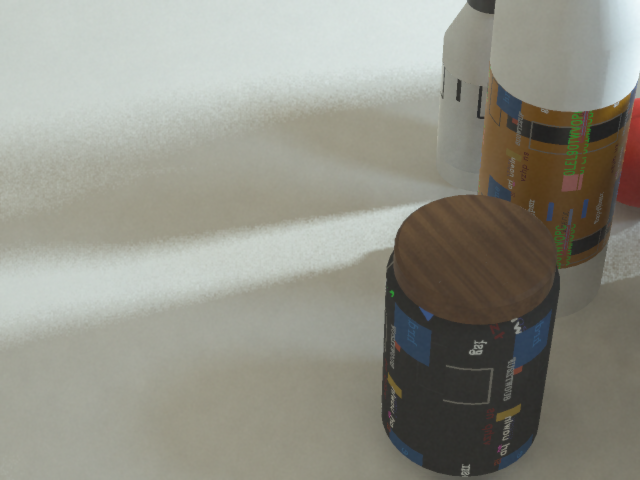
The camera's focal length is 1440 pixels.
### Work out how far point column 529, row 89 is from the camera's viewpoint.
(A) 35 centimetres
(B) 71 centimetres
B

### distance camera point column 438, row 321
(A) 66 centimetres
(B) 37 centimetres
A

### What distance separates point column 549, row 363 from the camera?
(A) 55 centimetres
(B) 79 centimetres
B

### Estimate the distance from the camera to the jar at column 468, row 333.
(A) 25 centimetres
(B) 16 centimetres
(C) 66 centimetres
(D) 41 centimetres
C

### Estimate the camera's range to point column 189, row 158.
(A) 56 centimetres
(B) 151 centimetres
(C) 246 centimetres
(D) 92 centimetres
D

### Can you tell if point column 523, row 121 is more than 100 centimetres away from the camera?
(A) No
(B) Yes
A

